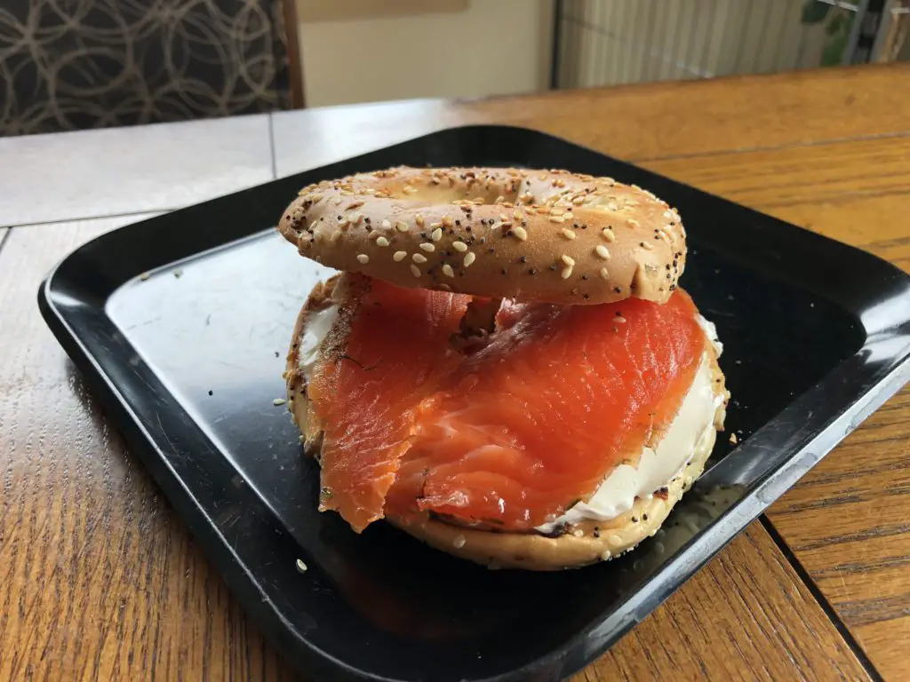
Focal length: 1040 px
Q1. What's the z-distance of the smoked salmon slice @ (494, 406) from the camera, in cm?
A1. 25.7 cm.

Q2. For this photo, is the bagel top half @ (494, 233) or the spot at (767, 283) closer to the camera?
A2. The bagel top half @ (494, 233).

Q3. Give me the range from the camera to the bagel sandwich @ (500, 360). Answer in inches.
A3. 10.5 in.

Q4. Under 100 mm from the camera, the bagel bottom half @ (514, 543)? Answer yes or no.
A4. No.

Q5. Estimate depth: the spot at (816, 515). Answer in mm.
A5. 264 mm.

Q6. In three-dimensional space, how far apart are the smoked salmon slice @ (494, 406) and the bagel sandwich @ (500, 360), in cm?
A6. 1.5 cm.

